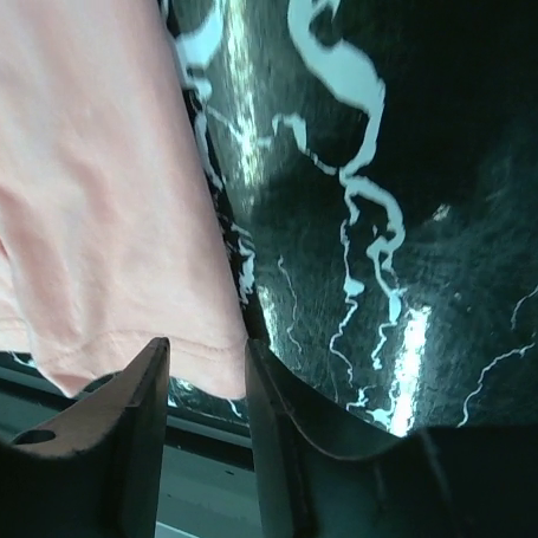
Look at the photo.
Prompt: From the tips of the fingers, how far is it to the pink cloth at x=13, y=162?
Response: Roughly 11.5 centimetres.

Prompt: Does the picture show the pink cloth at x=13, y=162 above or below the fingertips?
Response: Above.

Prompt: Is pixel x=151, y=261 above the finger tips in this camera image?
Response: Yes.

